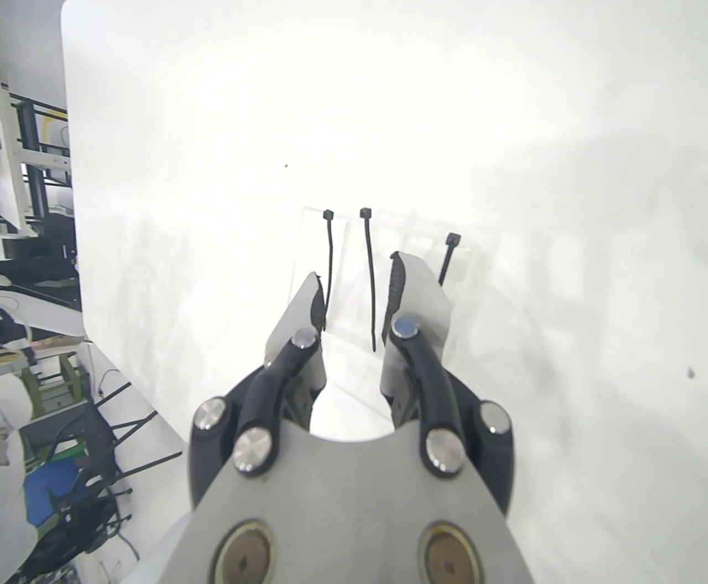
measured depth of pixel x=506, y=112 (inches): 4.6
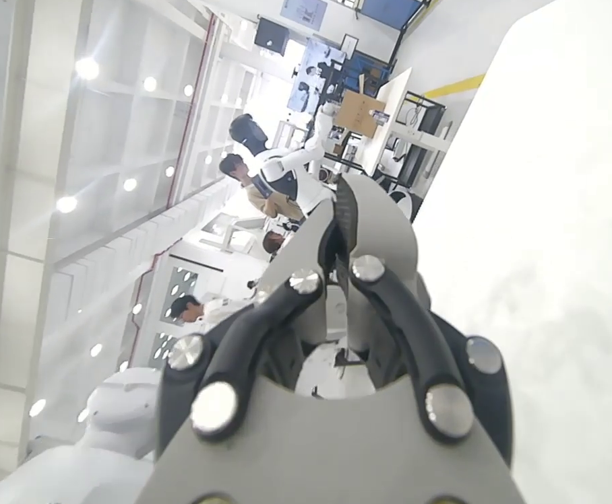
measured depth of pixel x=535, y=137 (inches): 14.1
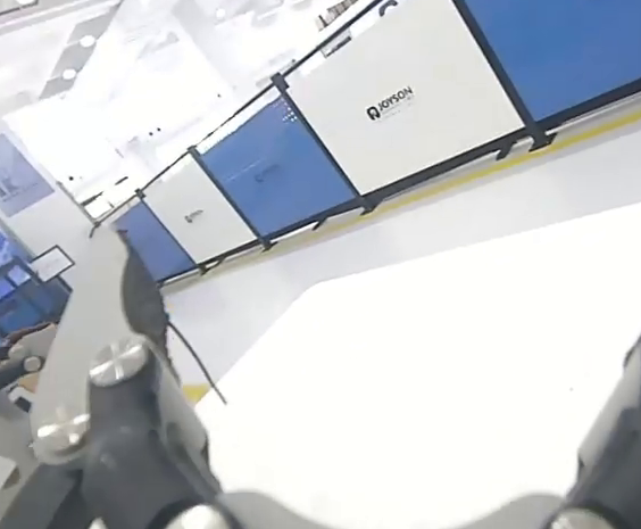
measured depth of pixel x=429, y=179 (inches): 114.6
